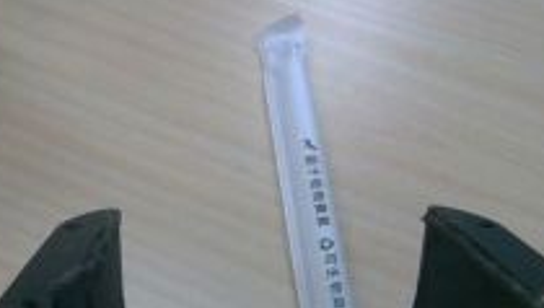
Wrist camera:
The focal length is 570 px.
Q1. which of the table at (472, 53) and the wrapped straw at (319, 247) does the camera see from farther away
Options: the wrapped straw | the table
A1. the table

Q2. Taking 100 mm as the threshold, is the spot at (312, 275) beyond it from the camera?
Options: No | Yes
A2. Yes

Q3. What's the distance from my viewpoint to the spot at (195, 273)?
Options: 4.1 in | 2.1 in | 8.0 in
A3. 8.0 in

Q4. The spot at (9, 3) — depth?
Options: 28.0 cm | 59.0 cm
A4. 28.0 cm

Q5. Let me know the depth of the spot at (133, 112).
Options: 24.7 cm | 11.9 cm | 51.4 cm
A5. 24.7 cm

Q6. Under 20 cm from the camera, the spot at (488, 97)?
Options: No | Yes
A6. No

